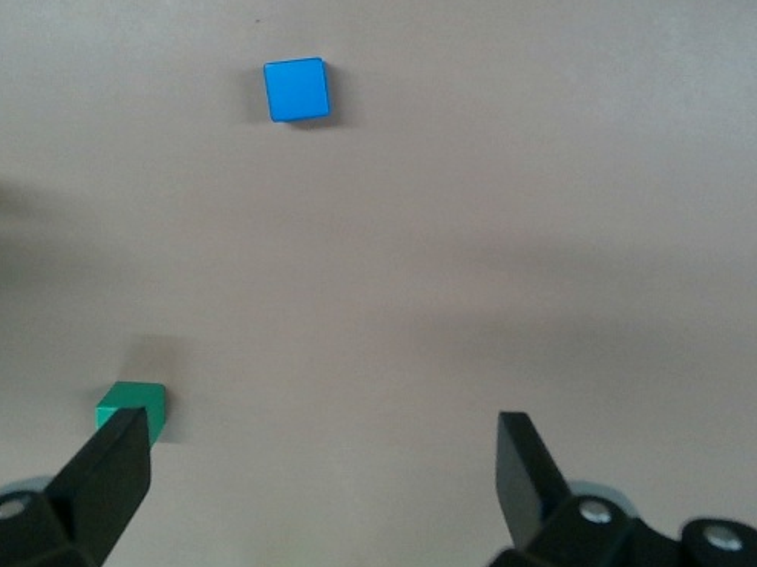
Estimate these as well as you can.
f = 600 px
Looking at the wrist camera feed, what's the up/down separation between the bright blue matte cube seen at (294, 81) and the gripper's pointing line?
Up: 12.8 cm
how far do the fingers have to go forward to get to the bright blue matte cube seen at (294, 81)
About 35.3 cm
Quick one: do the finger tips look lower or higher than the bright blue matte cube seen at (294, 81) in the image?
Lower
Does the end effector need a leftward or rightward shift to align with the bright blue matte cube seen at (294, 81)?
Left
